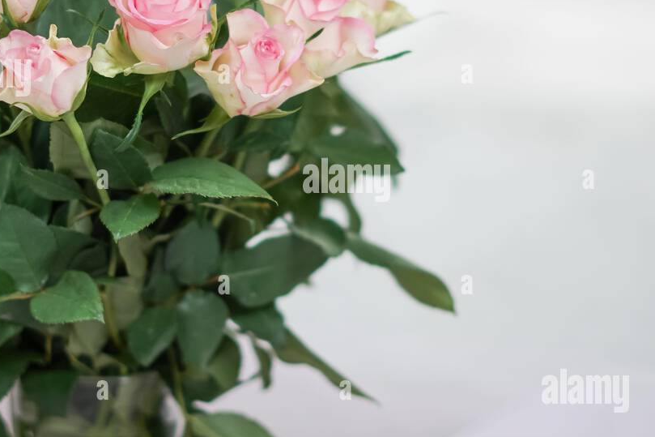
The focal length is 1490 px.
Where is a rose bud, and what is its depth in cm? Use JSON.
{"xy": [159, 13], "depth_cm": 62.9}
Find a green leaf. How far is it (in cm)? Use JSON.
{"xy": [205, 180], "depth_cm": 66.4}
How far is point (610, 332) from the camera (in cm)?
108.7
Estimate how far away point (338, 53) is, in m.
0.673
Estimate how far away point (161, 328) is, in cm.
72.1
